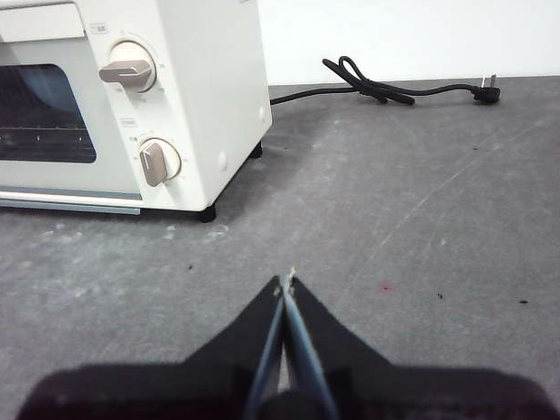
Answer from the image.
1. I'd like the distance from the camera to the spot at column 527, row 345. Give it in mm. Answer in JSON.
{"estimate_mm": 245}
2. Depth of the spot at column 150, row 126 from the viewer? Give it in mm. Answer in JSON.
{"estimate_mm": 325}
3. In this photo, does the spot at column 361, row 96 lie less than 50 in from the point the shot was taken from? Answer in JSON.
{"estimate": true}
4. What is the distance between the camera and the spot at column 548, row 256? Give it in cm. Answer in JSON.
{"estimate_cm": 30.6}
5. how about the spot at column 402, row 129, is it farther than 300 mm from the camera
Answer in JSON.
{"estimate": true}
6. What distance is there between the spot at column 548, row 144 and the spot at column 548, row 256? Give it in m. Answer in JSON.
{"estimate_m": 0.214}
